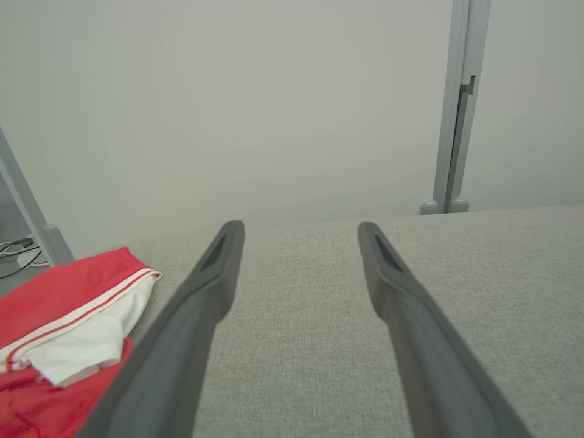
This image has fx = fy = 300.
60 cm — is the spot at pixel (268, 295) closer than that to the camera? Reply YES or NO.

YES.

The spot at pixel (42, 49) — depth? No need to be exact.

I'd estimate 57 cm.

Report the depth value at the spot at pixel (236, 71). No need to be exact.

The depth is 56 cm.

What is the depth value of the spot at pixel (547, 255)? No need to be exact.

It's 27 cm away.

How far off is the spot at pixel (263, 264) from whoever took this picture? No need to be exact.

32 cm, roughly.

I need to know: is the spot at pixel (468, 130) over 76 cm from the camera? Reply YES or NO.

NO.

